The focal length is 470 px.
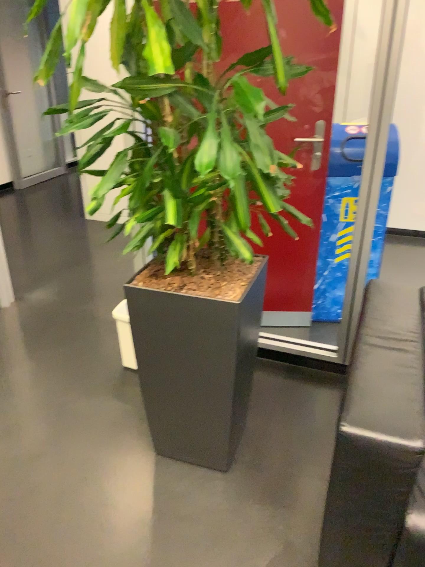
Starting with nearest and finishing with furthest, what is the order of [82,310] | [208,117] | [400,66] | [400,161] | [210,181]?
[208,117]
[210,181]
[82,310]
[400,66]
[400,161]

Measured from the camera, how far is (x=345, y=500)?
1.14 meters

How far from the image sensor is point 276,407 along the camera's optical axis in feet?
6.83

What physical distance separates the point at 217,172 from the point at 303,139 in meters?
0.62

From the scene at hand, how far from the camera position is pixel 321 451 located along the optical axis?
183 cm

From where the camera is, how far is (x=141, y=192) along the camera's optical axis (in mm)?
1401

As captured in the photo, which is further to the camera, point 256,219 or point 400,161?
point 400,161

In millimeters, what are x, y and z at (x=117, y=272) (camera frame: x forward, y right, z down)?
(3375, -674, -35)

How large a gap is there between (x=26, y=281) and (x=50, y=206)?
1.68 m

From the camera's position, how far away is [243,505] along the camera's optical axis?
1626mm

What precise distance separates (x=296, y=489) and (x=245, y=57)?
1455 mm

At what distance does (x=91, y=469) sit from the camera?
5.81 ft

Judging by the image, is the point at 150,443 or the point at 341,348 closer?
the point at 150,443

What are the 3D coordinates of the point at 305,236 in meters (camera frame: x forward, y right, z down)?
(2.48, 0.49, -0.21)

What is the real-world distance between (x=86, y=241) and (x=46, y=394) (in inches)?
76.6

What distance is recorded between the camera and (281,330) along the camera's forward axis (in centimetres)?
267

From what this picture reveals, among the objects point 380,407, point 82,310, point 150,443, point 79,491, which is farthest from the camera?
point 82,310

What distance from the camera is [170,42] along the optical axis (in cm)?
117

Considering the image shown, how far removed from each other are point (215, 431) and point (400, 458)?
0.77 m

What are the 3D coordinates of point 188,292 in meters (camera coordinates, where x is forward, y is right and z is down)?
(1.46, -0.07, 0.05)

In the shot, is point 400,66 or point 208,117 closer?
point 208,117

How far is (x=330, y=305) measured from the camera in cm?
271

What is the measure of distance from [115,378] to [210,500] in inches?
33.1
